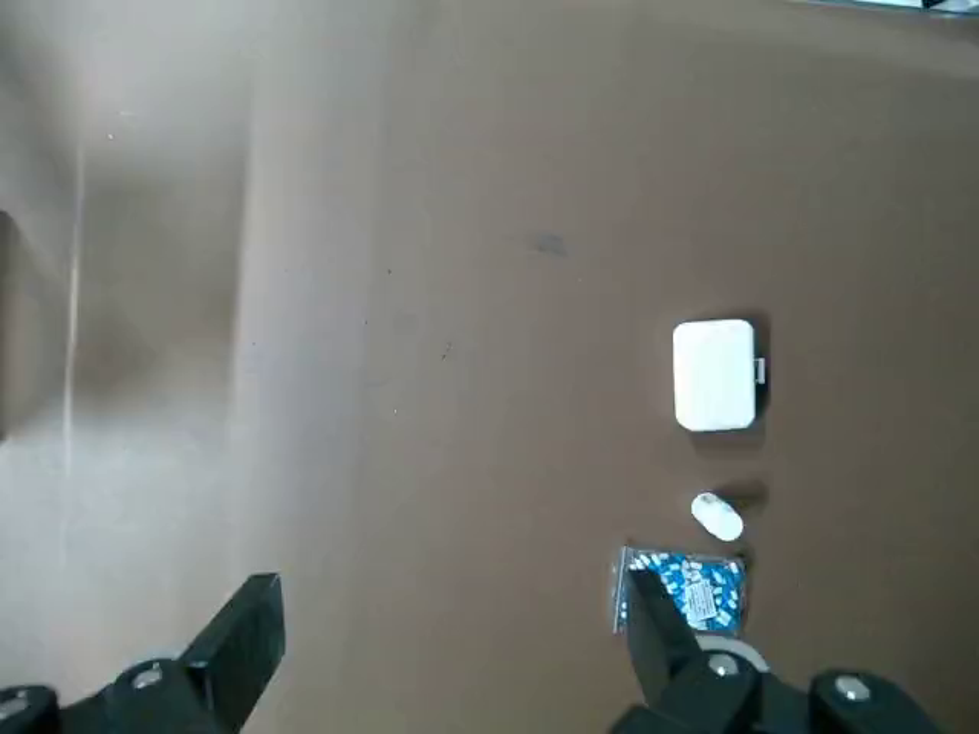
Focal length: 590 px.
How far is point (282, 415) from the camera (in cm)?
60.4
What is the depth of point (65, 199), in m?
0.58
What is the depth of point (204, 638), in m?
0.11
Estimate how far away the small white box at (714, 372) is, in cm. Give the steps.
True span ≈ 10.8 cm
Edge pixels: (713, 320), (717, 430)
Span in pixels = √((717 - 713)² + (430 - 320)²) = 110 px
Depth = focal length × true span / span in pixels = 590 × 10.8 / 110 = 57.9 cm
